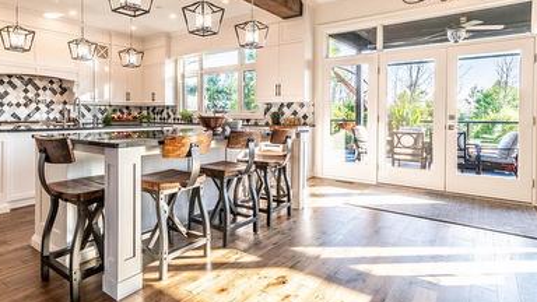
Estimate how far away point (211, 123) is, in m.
2.957
